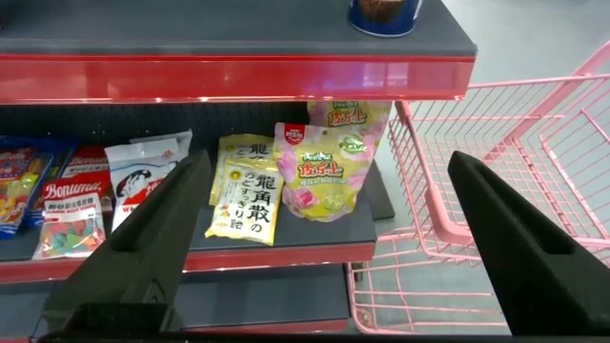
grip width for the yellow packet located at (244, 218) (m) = 0.119
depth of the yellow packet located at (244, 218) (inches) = 23.6
